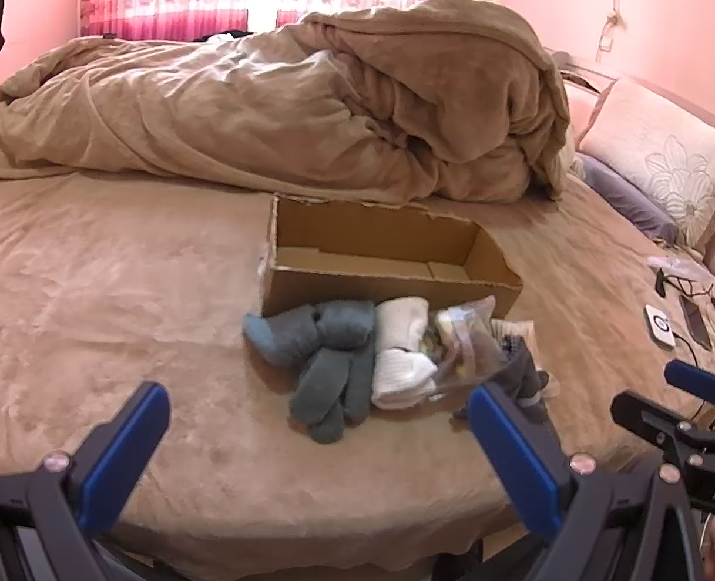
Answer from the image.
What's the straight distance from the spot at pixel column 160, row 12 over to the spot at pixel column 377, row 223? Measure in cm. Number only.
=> 279.5
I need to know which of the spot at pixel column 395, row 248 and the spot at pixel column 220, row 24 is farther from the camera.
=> spot at pixel column 220, row 24
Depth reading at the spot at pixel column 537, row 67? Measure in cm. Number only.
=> 44.4
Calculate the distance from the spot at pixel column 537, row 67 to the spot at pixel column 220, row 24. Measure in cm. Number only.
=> 255.2
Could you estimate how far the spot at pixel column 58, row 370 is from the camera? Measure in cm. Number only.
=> 22.6
